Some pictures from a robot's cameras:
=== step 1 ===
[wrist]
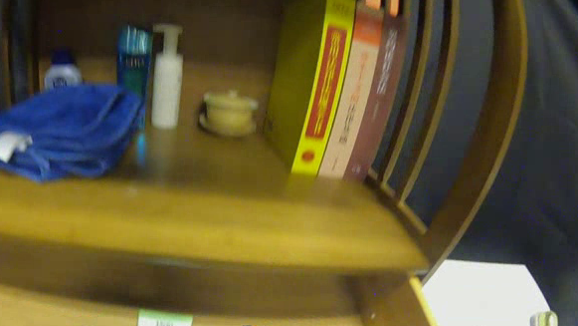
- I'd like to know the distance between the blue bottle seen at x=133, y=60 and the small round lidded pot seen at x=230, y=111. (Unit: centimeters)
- 16.6 centimetres
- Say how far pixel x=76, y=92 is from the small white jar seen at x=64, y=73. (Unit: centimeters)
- I get 12.2 centimetres.
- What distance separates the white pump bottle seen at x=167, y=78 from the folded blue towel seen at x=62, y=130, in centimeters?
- It's about 21.9 centimetres.
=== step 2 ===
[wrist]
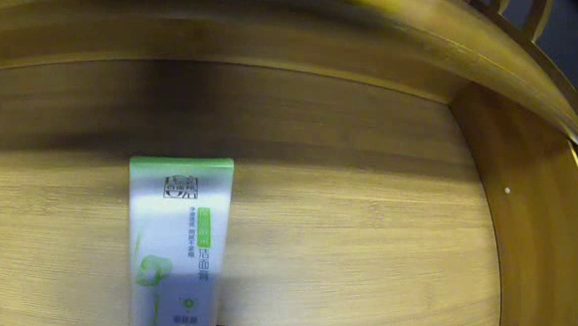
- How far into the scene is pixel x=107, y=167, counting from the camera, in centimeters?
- 15.7 centimetres, roughly.
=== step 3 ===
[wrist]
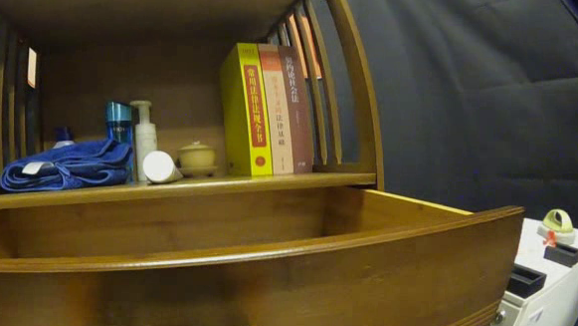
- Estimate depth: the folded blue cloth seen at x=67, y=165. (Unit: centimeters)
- That's 36.4 centimetres.
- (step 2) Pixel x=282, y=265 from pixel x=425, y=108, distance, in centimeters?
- Looks like 21.0 centimetres.
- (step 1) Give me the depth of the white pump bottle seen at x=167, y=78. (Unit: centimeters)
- Somewhere near 46.4 centimetres.
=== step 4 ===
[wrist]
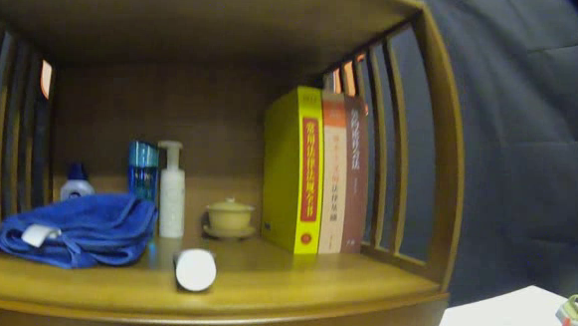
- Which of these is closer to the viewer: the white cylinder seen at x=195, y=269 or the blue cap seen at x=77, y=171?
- The white cylinder is closer.
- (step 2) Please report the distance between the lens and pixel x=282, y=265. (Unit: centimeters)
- It's roughly 16.0 centimetres from the lens.
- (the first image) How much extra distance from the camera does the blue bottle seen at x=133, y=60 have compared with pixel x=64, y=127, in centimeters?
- I'd say 13.0 centimetres.
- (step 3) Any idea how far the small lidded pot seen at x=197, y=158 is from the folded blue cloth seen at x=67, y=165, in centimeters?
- approx 28.0 centimetres
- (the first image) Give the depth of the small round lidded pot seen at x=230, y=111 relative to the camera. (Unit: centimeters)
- It's about 47.7 centimetres away.
